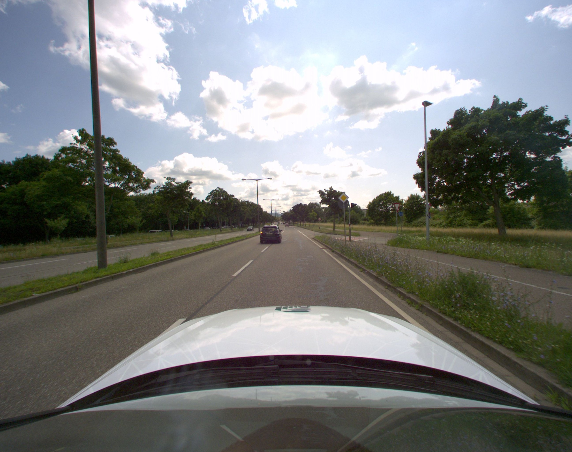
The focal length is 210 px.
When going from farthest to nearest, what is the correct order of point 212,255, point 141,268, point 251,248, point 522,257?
point 251,248
point 212,255
point 141,268
point 522,257

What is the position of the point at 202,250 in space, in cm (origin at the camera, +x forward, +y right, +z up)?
(1242, -511, -149)

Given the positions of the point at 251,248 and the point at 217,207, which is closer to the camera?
the point at 251,248

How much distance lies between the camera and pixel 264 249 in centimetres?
1367

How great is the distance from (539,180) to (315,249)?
16522 millimetres

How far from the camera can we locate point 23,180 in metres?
35.4

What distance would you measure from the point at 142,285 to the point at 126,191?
24729 millimetres

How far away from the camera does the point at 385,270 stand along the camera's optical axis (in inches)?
226

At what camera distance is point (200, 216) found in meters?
43.1

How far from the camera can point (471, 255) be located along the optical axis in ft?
25.5

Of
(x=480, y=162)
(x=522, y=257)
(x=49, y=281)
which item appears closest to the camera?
(x=49, y=281)

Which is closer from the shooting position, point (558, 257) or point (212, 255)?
point (558, 257)

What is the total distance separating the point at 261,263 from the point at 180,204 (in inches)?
1192

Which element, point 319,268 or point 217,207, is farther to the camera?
point 217,207

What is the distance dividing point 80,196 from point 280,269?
26.4 meters

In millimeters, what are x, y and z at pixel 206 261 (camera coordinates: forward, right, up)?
(9506, -3694, -1610)

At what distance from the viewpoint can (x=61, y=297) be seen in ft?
15.8

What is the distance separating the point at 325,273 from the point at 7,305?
23.0 ft

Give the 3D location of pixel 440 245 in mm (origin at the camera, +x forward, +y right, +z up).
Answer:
(9574, 6740, -900)

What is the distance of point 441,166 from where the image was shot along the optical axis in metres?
17.1

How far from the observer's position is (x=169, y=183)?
1256 inches

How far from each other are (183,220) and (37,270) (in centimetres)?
7175

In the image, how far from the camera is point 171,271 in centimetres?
745
